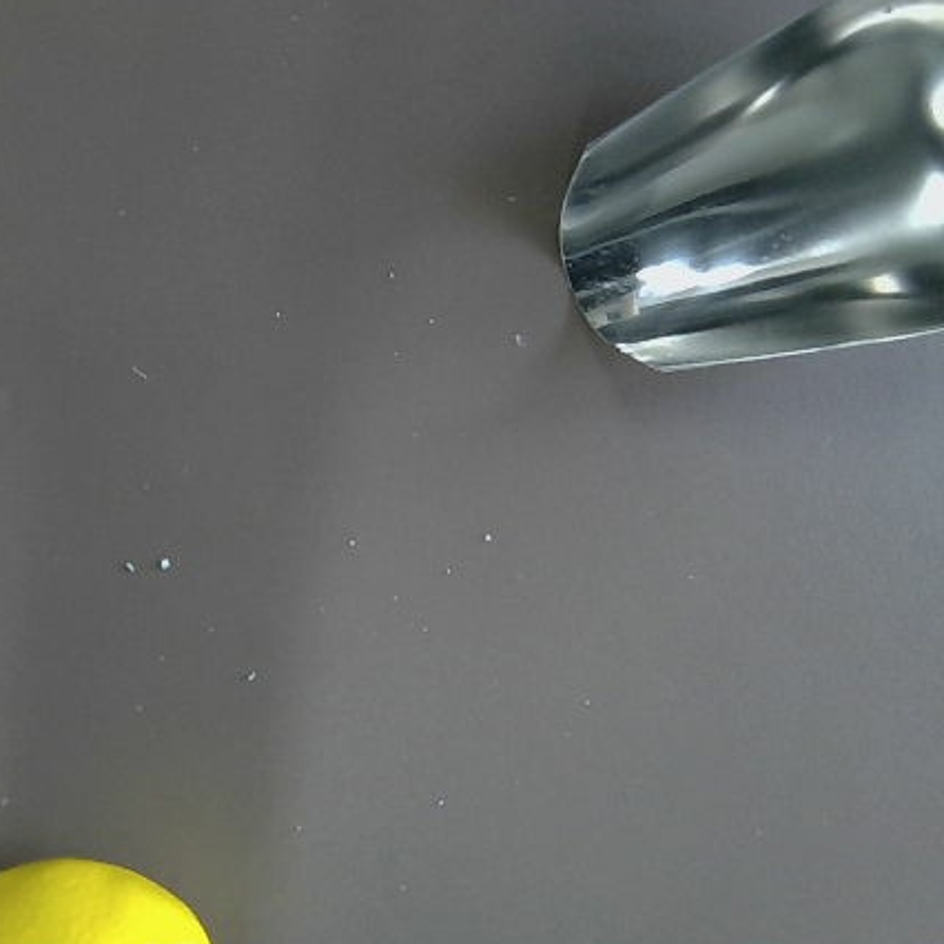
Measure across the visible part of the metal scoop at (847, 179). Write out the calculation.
Actual span: about 9.6 cm
Opposite edges: (771, 35), (927, 330)
Span in pixels = sqrt((927 - 771)^2 + (330 - 35)^2) = 334 px
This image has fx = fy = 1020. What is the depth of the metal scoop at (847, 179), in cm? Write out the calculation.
Distance from the camera = focal length * actual span / span in pixels = 1020 * 9.6 / 334 = 29.3 cm
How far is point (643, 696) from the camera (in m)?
0.33
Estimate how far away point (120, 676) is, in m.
0.33
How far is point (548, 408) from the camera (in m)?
0.32
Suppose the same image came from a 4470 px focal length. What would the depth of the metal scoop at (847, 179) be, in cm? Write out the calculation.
Distance from the camera = focal length * actual span / span in pixels = 4470 * 9.6 / 334 = 128.5 cm
